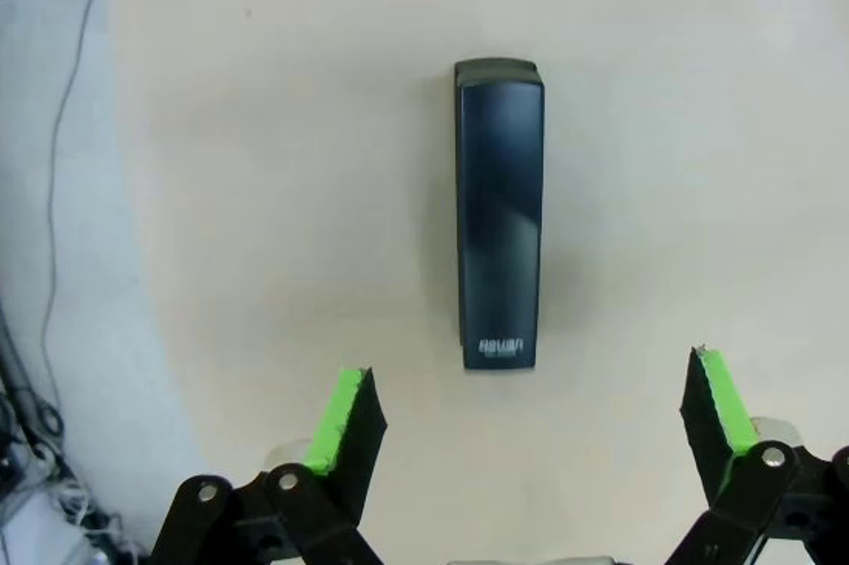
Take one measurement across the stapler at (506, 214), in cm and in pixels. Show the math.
Actual size ≈ 2.8 cm
Endpoints: (457, 214), (541, 214)
Size in the image = 541 - 457 = 84 px
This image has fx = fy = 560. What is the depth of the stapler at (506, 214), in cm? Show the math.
Distance = focal length * actual size / size in the image = 560 * 2.8 / 84 = 18.7 cm
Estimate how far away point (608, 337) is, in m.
0.25
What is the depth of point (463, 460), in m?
0.26
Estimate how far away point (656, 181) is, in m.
0.23
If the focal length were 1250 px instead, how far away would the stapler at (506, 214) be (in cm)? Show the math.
Distance = focal length * actual size / size in the image = 1250 * 2.8 / 84 = 41.7 cm
